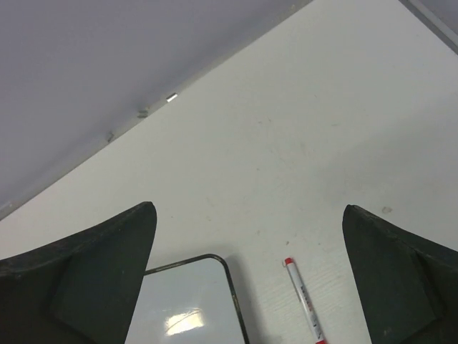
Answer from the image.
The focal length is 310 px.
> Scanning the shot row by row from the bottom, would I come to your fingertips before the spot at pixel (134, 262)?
no
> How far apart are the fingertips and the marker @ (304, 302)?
27.1 cm
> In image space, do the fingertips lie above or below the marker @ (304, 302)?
above
